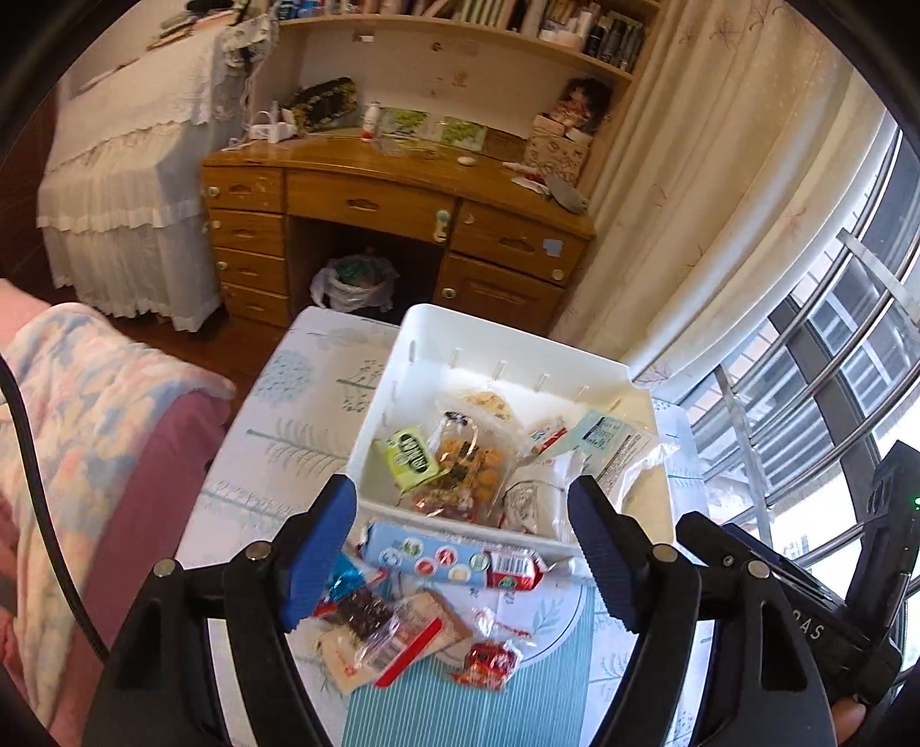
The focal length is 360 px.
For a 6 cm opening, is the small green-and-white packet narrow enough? Yes
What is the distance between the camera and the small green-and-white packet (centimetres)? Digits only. 31.2
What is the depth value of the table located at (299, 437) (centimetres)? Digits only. 35.5
